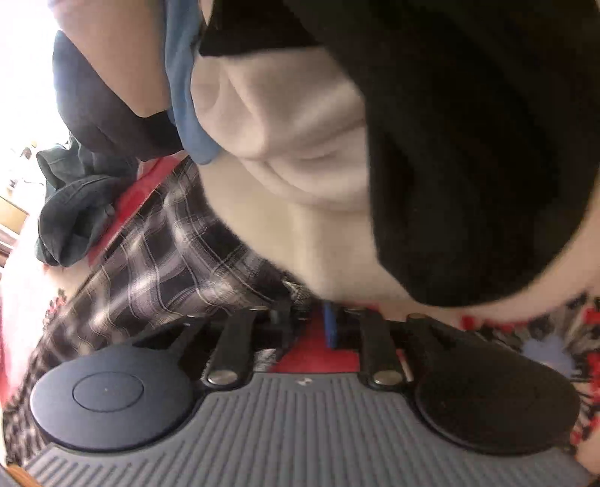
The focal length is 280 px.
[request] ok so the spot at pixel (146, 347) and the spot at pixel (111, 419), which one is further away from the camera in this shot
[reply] The spot at pixel (146, 347).
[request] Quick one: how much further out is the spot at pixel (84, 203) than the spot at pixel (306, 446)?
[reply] 23.6 cm.
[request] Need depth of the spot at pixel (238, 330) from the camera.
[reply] 8.3 cm.
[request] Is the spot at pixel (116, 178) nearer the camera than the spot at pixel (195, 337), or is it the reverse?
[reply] The spot at pixel (195, 337).
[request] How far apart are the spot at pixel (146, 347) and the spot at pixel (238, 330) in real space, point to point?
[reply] 3.0 cm.
